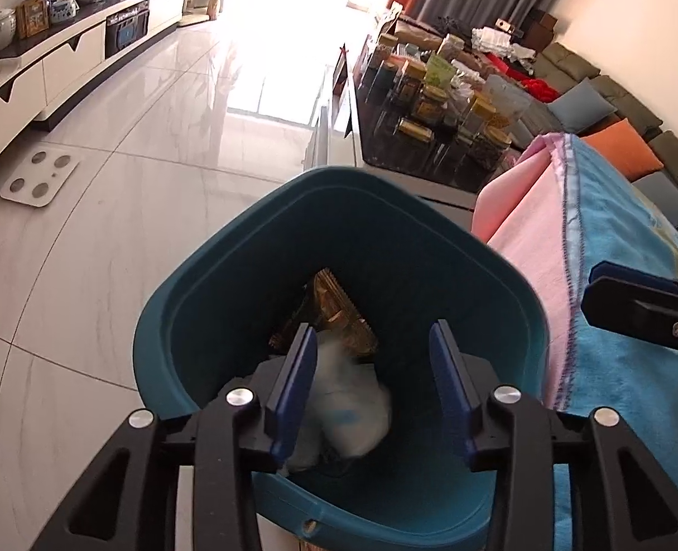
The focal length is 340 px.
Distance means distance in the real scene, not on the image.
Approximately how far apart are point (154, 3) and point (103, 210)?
4.761ft

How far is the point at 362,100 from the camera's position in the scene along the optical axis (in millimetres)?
1017

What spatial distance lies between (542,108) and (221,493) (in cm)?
237.9

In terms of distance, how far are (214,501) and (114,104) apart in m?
1.71

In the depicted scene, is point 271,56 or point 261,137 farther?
point 271,56

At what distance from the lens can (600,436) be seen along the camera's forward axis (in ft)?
0.17

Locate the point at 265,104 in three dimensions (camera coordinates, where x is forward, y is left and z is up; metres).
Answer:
(1.518, 0.380, 0.826)

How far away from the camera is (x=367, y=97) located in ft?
3.38

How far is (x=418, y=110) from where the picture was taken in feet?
3.09

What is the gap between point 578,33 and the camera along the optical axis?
76.16 inches

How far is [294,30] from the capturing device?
2386mm

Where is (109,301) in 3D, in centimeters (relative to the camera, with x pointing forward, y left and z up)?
(73.3, 58.6, -8.0)

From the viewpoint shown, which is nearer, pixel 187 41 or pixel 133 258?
pixel 133 258

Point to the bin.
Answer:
[235, 273]

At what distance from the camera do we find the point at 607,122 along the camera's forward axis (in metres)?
1.50

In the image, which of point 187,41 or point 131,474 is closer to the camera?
point 131,474

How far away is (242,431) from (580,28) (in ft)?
11.82

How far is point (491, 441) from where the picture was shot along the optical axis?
0.07 meters
